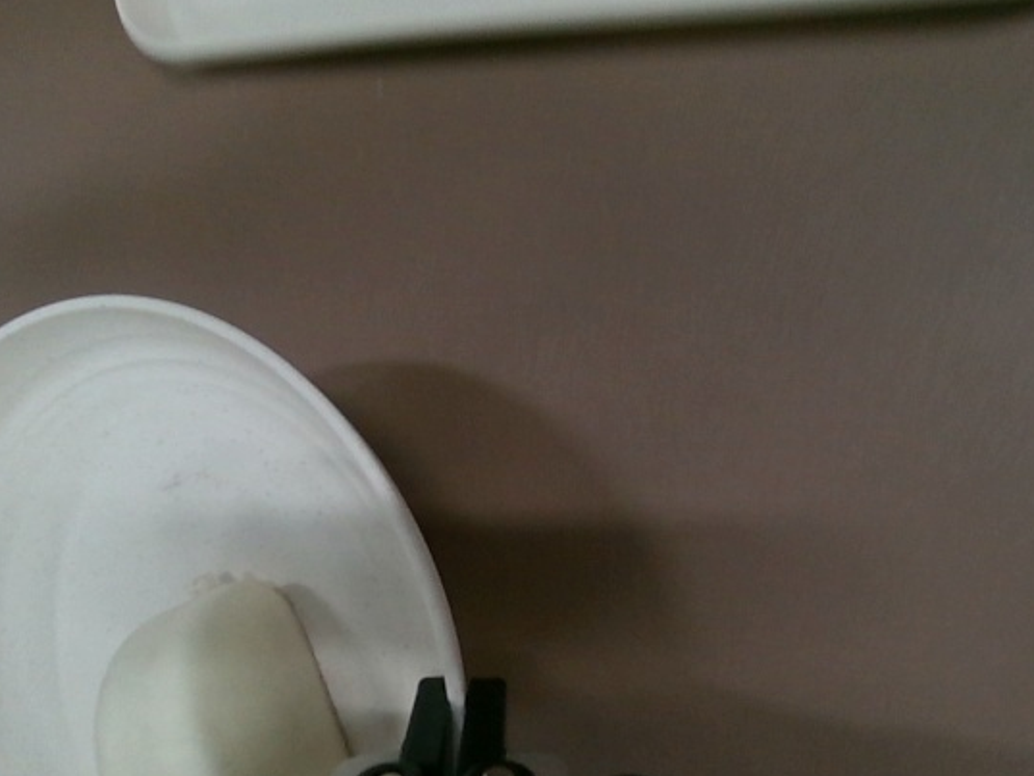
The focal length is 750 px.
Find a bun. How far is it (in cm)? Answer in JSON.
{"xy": [208, 707], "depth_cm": 17.5}
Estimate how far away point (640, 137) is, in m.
0.192
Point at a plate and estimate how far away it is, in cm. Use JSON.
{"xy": [66, 486], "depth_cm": 21.4}
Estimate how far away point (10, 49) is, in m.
0.286
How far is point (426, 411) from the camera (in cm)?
21.7
